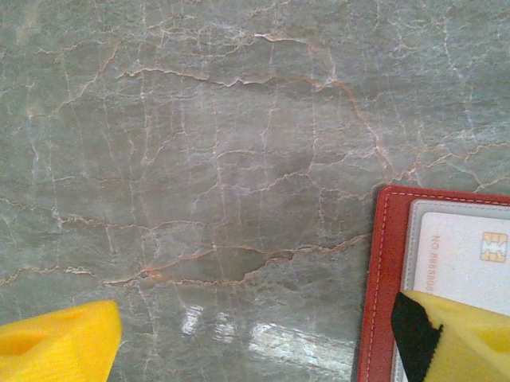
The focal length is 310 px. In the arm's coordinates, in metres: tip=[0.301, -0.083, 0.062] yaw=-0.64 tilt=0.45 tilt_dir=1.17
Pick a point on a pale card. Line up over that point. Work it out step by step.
Pale card: pixel (458, 255)
Where the gripper would land: (269, 264)
Error right in the picture ≈ 0.076 m
Error up in the picture ≈ 0.008 m
Picture right, in the arm's axes = (cos(yaw), sin(yaw)) = (cos(-0.64), sin(-0.64)) = (0.802, -0.597)
Picture up, in the arm's axes = (-sin(yaw), cos(yaw)) = (0.597, 0.802)
Move = error right · picture right + error up · picture up = 0.076 · (0.802, -0.597) + 0.008 · (0.597, 0.802) = (0.066, -0.039) m
New position = tip + move = (0.301, -0.083) + (0.066, -0.039) = (0.367, -0.122) m
Length of the move = √(0.066² + (-0.039)²) = 0.077 m
Already lined up (within 0.02 m)? 0.077 ≥ 0.02, so no
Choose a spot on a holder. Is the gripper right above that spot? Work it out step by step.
Holder: pixel (382, 278)
Where the gripper would land: (269, 264)
Error right in the picture ≈ 0.049 m
Error up in the picture ≈ -0.004 m
Picture right, in the arm's axes = (cos(yaw), sin(yaw)) = (cos(-0.64), sin(-0.64)) = (0.802, -0.597)
Picture up, in the arm's axes = (-sin(yaw), cos(yaw)) = (0.597, 0.802)
Move = error right · picture right + error up · picture up = 0.049 · (0.802, -0.597) + (-0.004) · (0.597, 0.802) = (0.037, -0.032) m
New position = tip + move = (0.301, -0.083) + (0.037, -0.032) = (0.338, -0.115) m
Length of the move = √(0.037² + (-0.032)²) = 0.049 m
Lined up (within 0.02 m)? 0.049 ≥ 0.02, so no
